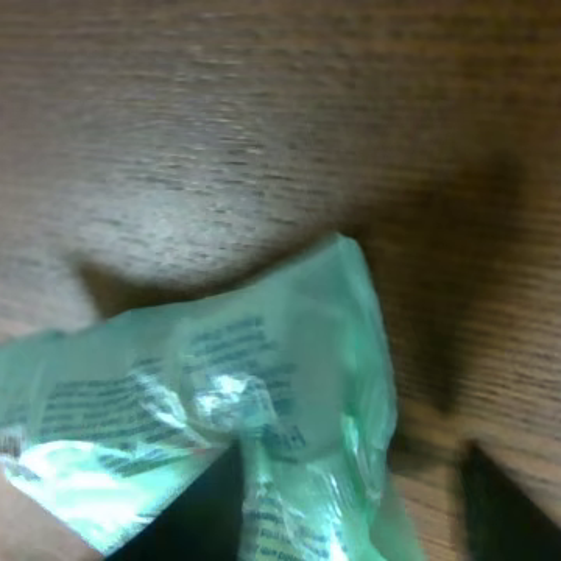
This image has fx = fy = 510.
Give the along-axis distance from the fingertip plane to the pale green foil packet. [cm] Digits only.
=> 0.9
In this wrist-cam shot, is the pale green foil packet on the left or the right side of the fingers?
=> left
